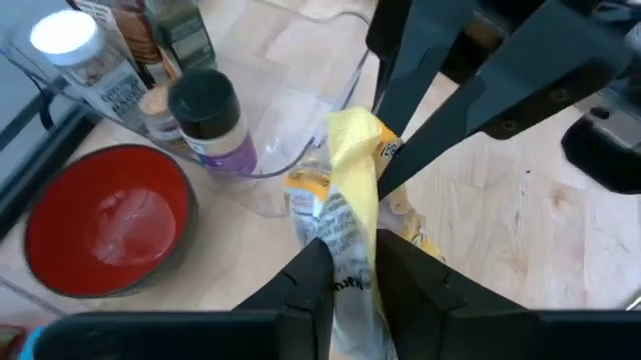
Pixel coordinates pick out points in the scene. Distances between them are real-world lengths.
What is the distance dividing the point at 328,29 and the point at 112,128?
0.27 m

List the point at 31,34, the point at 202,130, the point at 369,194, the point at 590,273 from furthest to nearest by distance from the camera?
1. the point at 590,273
2. the point at 31,34
3. the point at 202,130
4. the point at 369,194

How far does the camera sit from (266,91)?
36.0cm

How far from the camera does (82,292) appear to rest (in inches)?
8.16

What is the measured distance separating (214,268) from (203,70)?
161 mm

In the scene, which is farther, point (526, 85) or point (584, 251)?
point (584, 251)

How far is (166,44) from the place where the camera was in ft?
0.98

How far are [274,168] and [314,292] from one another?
260 millimetres

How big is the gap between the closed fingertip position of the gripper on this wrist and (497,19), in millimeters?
93

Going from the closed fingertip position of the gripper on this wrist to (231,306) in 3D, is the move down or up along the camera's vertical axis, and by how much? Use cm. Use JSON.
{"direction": "down", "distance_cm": 8.1}

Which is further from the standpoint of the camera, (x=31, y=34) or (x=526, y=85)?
(x=31, y=34)

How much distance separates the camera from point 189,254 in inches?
11.07

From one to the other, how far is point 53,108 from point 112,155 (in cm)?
14.0

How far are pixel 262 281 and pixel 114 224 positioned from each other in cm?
12.7

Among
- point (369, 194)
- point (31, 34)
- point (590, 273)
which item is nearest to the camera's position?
point (369, 194)

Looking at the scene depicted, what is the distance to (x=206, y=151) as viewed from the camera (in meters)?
0.23

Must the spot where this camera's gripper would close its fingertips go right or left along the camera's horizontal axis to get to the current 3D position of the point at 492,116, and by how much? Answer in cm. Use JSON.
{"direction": "right", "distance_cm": 4.1}

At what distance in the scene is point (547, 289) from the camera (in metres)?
0.27

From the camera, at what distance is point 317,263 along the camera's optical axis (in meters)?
0.08

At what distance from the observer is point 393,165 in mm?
98

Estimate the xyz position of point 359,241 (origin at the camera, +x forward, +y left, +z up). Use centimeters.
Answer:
(8.4, -0.9, -1.5)

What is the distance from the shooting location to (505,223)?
0.30 metres

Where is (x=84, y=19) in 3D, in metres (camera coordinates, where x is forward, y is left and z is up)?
(0.245, 0.182, 0.125)

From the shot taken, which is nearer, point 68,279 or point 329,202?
point 329,202

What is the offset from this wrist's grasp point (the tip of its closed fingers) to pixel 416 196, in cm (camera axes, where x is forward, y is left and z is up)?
(19.7, -7.8, 0.7)

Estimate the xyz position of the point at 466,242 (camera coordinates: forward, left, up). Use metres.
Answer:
(0.288, -0.128, -0.053)

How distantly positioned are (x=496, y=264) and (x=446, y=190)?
0.08 metres
